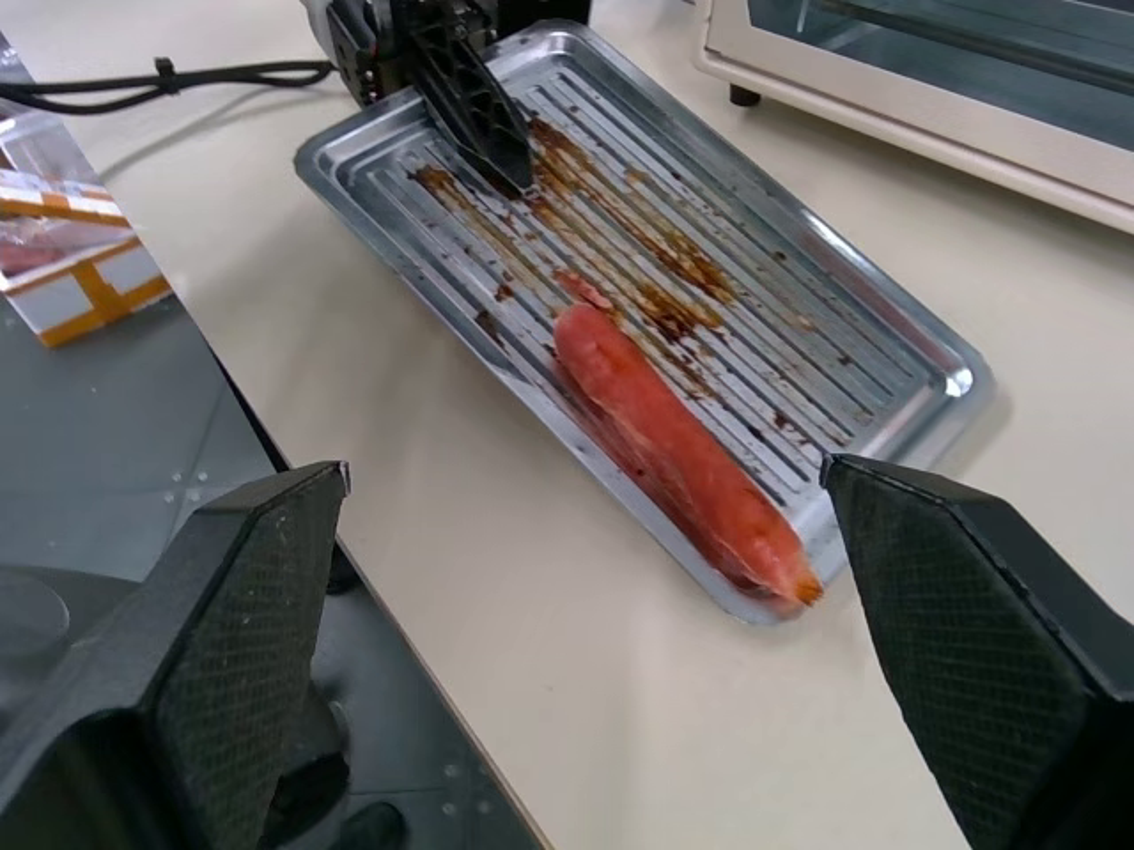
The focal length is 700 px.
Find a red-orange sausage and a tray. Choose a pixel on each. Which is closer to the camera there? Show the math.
Red-orange sausage: pixel (737, 530), depth ≈ 19.6 cm
Tray: pixel (792, 346), depth ≈ 24.9 cm
Compare the depths: 19.6 < 24.9
Answer: red-orange sausage
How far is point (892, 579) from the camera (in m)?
0.085
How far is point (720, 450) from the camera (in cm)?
21.2
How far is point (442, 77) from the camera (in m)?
0.259
